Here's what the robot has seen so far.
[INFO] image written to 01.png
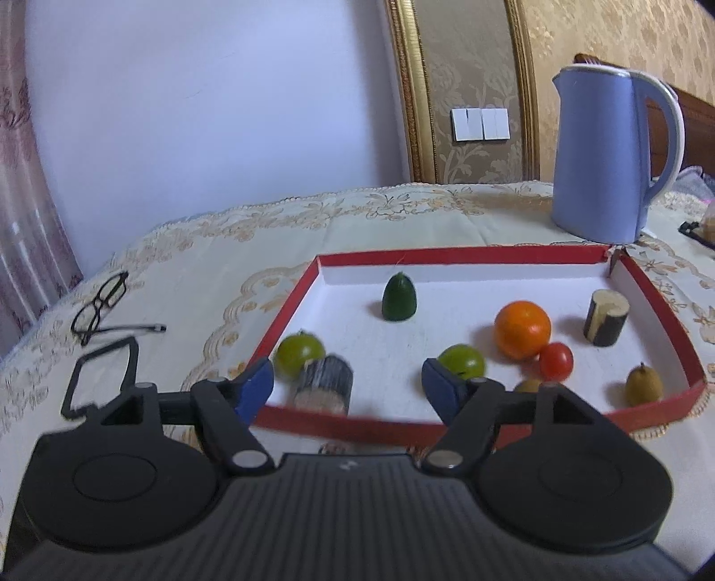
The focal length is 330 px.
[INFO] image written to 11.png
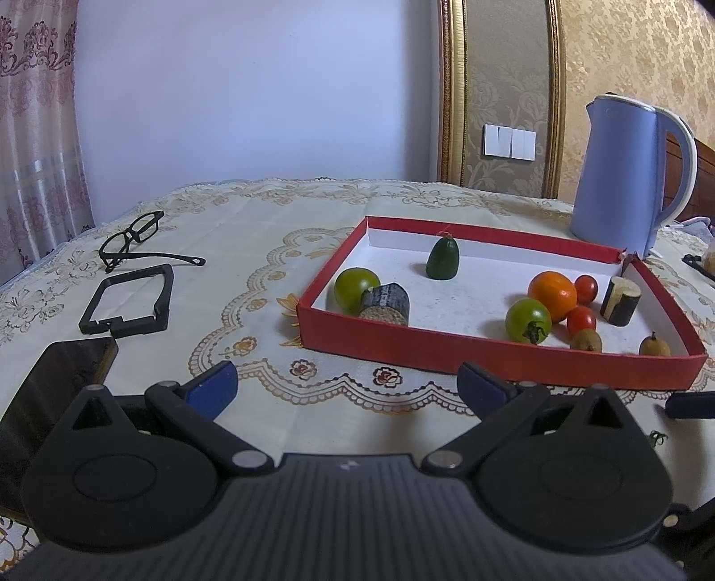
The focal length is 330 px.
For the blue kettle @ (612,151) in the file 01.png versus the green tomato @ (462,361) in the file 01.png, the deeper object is the blue kettle.
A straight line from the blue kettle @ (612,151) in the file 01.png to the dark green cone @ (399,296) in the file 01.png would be 12.9in long.
